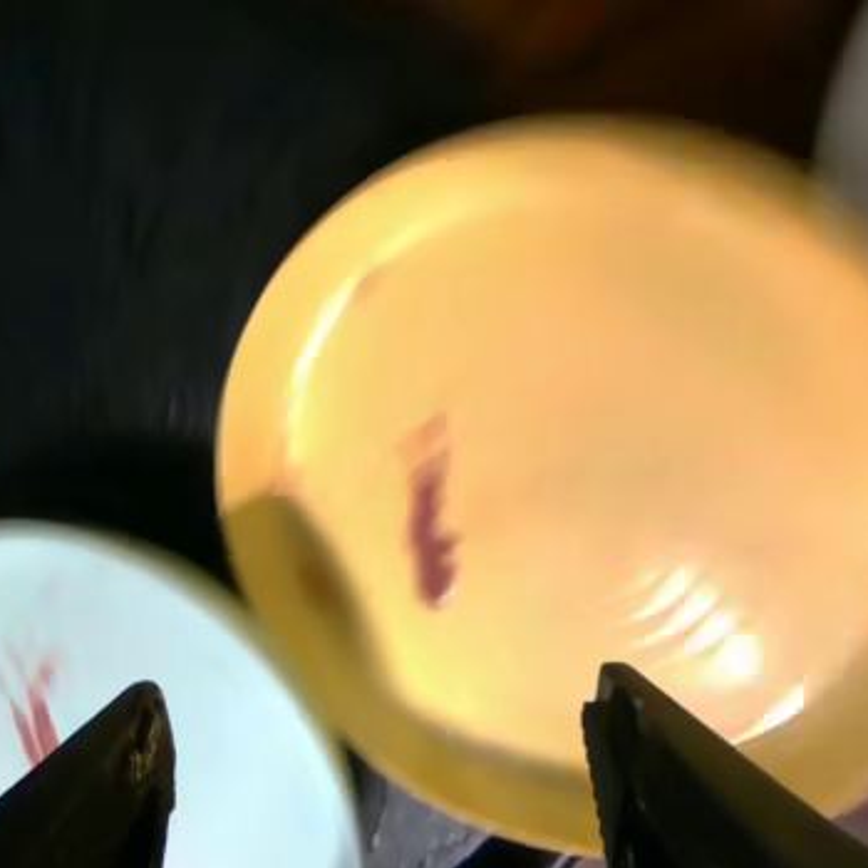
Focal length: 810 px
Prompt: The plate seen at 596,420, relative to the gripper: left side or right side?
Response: right

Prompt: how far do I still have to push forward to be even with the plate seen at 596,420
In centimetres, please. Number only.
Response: 12.0

